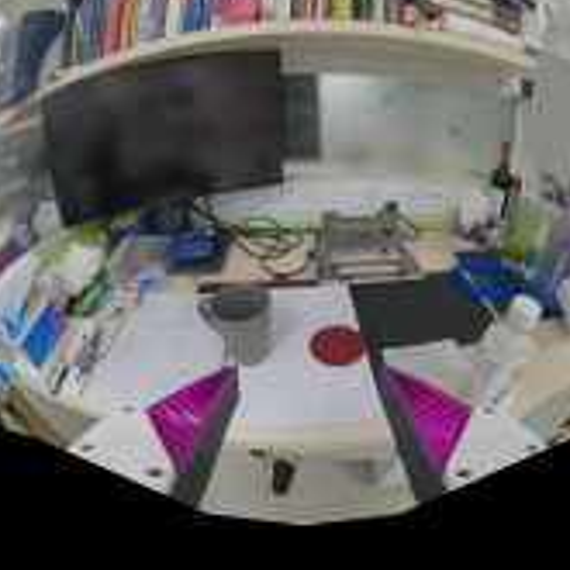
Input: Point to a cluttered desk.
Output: (298, 350)
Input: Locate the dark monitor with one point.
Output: (167, 129)
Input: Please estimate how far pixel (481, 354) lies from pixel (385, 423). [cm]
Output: 14.9 centimeters
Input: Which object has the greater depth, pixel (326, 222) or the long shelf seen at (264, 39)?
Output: pixel (326, 222)
